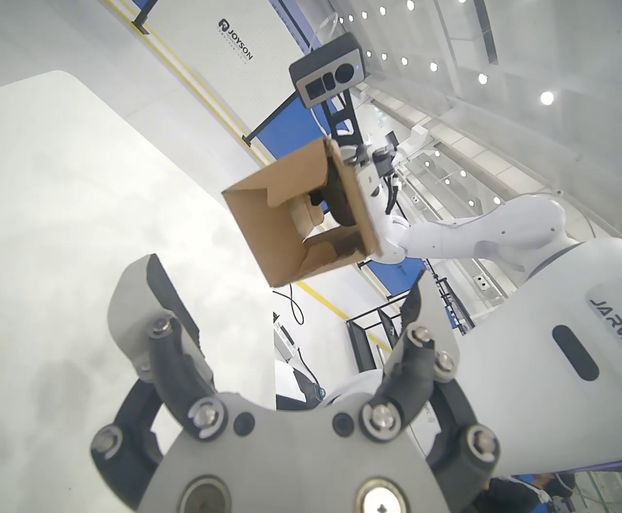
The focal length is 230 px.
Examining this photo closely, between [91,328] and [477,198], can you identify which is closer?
[91,328]

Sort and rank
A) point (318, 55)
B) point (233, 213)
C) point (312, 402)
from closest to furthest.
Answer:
point (233, 213) < point (318, 55) < point (312, 402)

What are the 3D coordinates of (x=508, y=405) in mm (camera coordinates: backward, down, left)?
(-293, 198, -288)

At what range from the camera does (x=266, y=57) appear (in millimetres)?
2224

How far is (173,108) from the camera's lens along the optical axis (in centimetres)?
184.9

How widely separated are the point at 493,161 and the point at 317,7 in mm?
4469

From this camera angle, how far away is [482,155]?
4376mm

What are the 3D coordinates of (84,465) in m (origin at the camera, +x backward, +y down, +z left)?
(-0.189, 0.190, 0.197)

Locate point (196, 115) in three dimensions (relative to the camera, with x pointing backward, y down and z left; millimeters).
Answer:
(-2119, -1359, 946)

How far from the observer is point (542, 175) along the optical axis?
3.658 metres

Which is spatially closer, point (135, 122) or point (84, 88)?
point (84, 88)

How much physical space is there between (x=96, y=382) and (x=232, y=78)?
298.7cm

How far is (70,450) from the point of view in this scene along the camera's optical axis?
0.612ft

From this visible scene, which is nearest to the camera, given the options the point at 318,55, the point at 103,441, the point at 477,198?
the point at 103,441

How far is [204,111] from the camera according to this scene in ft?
7.535

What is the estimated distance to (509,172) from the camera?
4.009 m

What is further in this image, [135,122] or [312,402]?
[135,122]

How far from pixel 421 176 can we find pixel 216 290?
6.425 meters

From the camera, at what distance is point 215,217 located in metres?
0.565

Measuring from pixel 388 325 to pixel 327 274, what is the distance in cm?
87.2

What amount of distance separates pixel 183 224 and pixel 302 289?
171.1 centimetres

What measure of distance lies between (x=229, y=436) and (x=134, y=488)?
0.029 m

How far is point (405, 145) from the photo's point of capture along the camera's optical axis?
5419 mm
